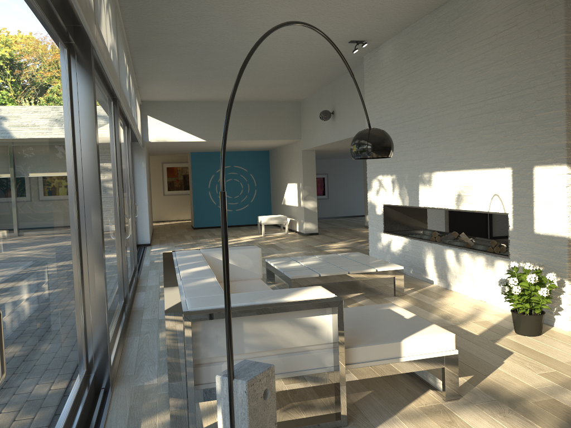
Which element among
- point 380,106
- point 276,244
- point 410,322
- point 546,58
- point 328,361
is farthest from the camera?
point 276,244

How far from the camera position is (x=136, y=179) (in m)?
10.4

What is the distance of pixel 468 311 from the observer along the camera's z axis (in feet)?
14.8

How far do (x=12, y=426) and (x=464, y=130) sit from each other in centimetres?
458

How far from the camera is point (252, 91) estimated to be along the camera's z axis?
969cm

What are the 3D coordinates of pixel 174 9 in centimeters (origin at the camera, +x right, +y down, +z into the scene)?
(-114, -203, 508)

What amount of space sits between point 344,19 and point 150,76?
3.80 meters

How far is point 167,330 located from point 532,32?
3673 millimetres

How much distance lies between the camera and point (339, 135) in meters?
8.87

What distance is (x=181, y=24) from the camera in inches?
218

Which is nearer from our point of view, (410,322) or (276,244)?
(410,322)

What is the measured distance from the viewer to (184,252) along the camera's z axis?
14.2 ft

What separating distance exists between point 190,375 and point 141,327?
229 cm

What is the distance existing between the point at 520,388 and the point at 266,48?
5.25m

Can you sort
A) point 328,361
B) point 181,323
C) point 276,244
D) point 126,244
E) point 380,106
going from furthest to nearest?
point 276,244, point 380,106, point 126,244, point 328,361, point 181,323

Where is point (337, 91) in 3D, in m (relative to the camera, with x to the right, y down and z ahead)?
(0.92, -2.09, 8.87)

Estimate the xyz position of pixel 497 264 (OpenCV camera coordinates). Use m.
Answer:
(1.97, 0.53, 4.58)

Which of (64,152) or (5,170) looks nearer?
(5,170)

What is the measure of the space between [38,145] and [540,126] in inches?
144

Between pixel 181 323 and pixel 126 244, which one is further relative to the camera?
pixel 126 244

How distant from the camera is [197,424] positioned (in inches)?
100

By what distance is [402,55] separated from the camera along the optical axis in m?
6.15

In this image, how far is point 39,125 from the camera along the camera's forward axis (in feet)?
6.96
